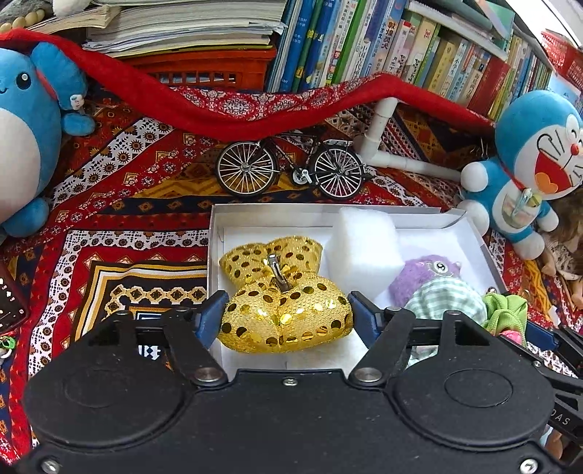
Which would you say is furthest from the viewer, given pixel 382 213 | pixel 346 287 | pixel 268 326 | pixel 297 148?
pixel 297 148

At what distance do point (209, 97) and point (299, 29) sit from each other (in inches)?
4.93

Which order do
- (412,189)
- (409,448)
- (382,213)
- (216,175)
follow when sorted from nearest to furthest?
(409,448)
(382,213)
(216,175)
(412,189)

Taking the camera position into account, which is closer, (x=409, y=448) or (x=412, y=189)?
(x=409, y=448)

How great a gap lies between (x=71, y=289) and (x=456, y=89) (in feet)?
1.849

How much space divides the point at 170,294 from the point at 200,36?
23.2 cm

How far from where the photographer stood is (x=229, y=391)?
0.177ft

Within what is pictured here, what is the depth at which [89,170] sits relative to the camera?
0.830 feet

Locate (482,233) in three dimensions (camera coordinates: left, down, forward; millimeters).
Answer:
(-263, 5, 302)

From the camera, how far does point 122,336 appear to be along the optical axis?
0.073 m

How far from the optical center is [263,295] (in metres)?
0.142

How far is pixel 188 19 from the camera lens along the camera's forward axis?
184mm

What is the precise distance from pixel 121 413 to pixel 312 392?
4.4 centimetres

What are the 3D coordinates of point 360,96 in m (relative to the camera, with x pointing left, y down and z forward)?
(-0.081, -0.154, 0.279)

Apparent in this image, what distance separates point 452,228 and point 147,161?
0.382m

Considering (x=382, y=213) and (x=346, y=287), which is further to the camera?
(x=382, y=213)

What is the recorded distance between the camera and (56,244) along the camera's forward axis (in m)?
0.200

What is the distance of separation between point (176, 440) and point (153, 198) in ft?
0.875

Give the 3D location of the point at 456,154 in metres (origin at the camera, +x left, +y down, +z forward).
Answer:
(-0.276, -0.125, 0.377)

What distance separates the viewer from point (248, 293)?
5.66 inches

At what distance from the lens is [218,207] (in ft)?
0.734

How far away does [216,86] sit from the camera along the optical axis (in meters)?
0.254

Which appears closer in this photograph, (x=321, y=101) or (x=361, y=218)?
(x=361, y=218)
